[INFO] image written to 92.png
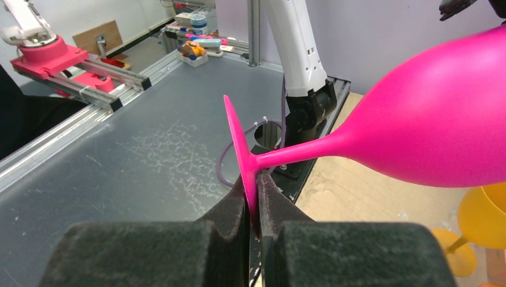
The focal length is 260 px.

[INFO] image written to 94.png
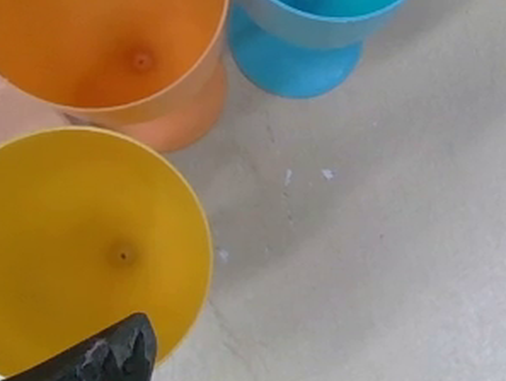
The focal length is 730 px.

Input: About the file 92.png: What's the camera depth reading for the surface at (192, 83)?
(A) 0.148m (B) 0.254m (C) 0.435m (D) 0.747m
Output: (D)
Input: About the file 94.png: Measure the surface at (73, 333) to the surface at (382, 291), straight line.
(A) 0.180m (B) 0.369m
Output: (A)
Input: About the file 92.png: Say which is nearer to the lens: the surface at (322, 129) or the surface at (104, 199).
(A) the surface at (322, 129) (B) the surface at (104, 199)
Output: (B)
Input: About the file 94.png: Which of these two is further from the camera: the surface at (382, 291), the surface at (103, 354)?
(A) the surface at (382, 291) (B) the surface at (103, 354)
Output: (A)
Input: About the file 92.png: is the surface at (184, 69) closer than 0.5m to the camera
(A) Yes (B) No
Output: (B)
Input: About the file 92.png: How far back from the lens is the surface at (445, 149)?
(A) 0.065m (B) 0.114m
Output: (B)
